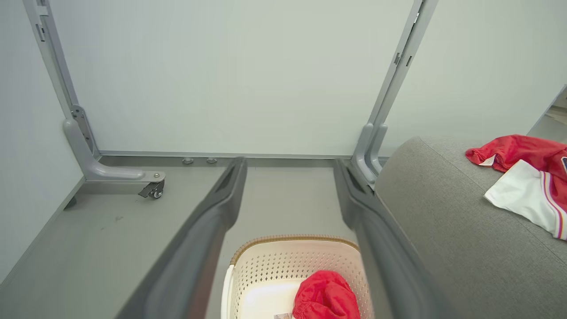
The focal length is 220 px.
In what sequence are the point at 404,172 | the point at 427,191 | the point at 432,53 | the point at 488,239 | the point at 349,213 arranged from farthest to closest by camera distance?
the point at 432,53
the point at 404,172
the point at 427,191
the point at 488,239
the point at 349,213

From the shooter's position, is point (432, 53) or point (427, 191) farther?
point (432, 53)

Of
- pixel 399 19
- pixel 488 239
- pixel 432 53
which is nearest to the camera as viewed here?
pixel 488 239

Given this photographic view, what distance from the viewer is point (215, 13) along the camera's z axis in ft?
1.82

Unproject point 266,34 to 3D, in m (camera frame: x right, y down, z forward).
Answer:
(-0.048, -0.330, 0.605)

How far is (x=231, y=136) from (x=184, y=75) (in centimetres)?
24.0

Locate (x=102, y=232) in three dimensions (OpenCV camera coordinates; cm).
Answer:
(-48.3, 21.4, 56.2)

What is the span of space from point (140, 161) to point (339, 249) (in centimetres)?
72.9

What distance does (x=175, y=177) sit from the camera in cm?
77.0

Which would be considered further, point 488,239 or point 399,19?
point 399,19

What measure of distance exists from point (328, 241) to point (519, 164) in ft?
1.37

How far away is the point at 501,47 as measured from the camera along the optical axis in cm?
76.4

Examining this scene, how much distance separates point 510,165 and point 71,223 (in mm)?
1066

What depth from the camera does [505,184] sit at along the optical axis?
0.40 m

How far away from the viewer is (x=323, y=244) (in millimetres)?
486

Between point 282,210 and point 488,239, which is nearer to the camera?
point 488,239

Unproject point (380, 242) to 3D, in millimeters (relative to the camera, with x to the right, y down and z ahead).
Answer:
(30, 28, 67)

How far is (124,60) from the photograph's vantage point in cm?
56.9

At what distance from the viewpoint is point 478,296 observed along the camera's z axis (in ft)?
1.24

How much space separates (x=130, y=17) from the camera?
1.707 feet

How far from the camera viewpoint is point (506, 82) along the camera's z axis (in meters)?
0.86

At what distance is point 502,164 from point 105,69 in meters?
0.98

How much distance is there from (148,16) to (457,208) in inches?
32.92
